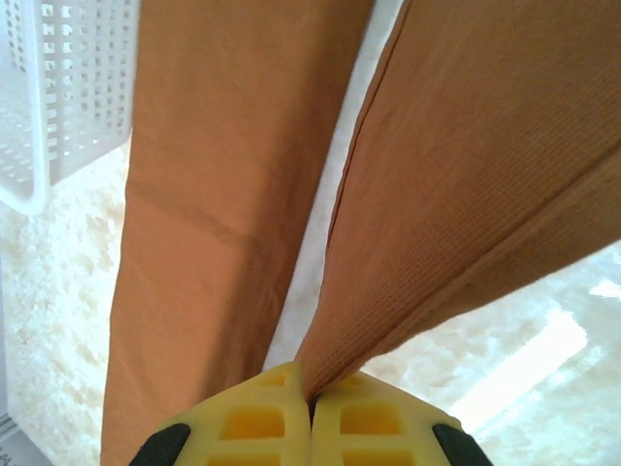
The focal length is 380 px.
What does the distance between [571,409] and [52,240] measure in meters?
0.573

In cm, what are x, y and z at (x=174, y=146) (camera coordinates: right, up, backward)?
(-12.0, 8.0, -33.3)

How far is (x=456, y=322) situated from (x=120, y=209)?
34.3 cm

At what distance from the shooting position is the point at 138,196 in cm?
37.9

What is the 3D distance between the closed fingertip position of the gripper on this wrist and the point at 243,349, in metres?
0.300

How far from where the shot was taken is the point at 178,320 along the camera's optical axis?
0.416 meters

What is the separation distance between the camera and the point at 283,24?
0.249 meters

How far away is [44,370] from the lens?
2.187 ft

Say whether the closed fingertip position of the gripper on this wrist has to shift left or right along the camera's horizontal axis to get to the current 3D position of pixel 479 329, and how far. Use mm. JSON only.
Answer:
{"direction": "right", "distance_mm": 114}

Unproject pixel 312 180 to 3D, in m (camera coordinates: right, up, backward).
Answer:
(0.002, 0.042, -0.279)

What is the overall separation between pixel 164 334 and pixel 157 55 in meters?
0.292

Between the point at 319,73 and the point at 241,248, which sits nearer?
the point at 319,73

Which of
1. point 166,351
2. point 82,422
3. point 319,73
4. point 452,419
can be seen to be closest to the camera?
point 452,419

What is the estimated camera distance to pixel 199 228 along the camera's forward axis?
354 millimetres

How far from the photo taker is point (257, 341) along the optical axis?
364 mm

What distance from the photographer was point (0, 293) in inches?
25.10

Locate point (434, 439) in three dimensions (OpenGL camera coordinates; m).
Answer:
(0.019, -0.032, -0.059)

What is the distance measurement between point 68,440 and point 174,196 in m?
0.669

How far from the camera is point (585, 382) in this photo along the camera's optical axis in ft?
0.776

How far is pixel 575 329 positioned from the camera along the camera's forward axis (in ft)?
0.750

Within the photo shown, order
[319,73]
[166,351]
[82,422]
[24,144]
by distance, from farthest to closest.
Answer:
[82,422], [166,351], [24,144], [319,73]

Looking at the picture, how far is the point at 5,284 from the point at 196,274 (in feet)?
1.499

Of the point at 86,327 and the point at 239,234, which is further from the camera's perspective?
the point at 86,327

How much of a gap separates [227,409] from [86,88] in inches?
11.54

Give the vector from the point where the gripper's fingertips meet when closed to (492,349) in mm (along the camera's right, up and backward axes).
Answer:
(123, -41, -165)

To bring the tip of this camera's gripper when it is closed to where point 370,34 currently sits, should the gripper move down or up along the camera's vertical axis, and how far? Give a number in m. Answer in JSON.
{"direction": "up", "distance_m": 0.157}
